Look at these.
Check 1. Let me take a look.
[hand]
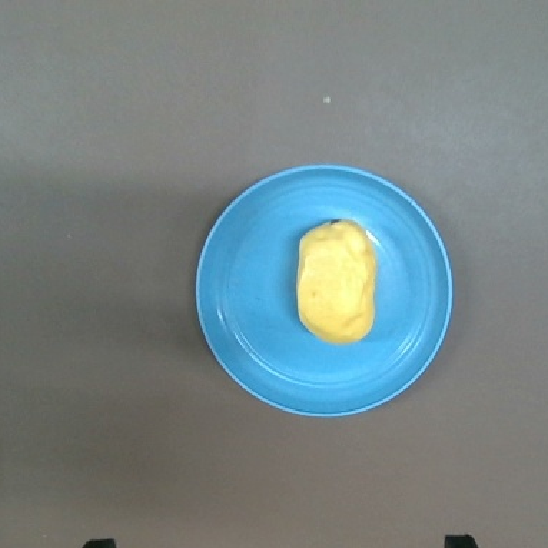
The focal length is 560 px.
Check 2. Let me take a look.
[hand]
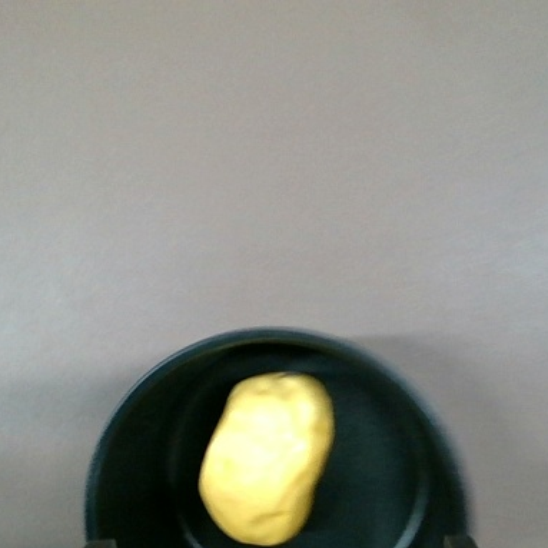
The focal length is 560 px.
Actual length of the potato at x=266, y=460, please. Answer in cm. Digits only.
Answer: 9.1
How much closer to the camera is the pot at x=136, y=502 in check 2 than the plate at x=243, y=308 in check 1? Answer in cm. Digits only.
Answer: 15.7
